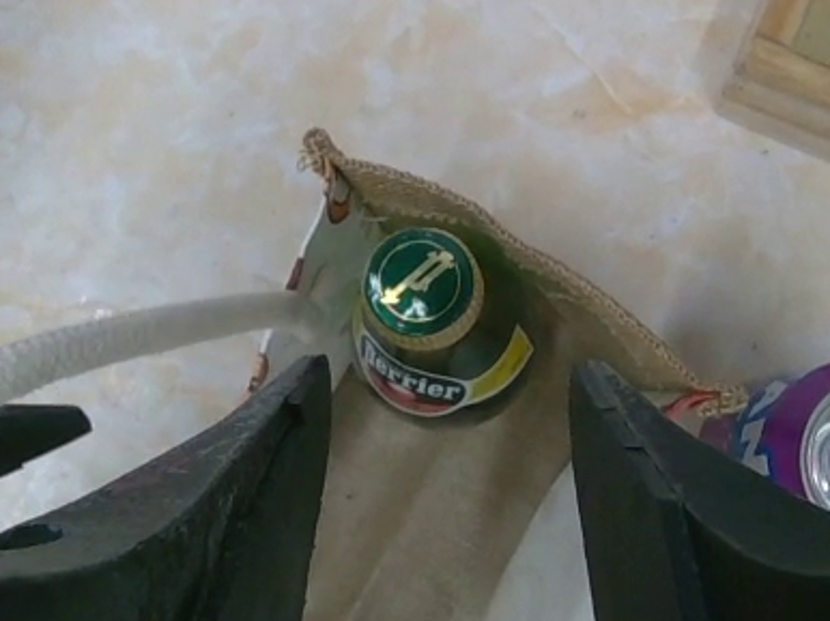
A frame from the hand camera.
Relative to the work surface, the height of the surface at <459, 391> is one hundred eighteen millimetres.
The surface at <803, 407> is one hundred nine millimetres above the work surface.
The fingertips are two hundred twenty-six millimetres off the work surface.
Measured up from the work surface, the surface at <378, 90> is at zero millimetres.
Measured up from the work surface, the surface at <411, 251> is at one hundred eighty-five millimetres.
